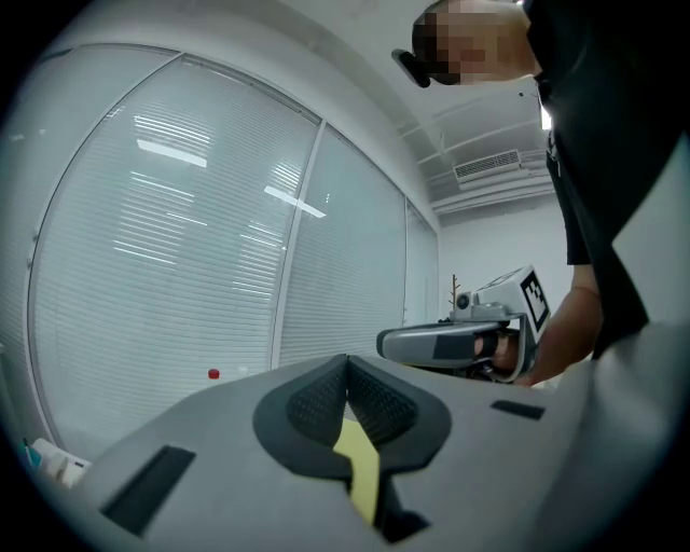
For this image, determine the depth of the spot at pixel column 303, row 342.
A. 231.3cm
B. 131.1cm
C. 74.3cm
C. 74.3cm
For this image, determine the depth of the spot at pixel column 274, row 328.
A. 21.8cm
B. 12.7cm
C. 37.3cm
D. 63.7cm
D. 63.7cm
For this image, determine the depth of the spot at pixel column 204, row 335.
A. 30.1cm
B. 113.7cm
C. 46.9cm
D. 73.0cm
C. 46.9cm
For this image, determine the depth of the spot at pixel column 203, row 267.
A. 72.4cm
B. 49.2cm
B. 49.2cm
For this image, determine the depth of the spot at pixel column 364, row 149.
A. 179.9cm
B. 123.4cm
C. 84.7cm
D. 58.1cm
B. 123.4cm
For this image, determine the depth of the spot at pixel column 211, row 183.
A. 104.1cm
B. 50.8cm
B. 50.8cm
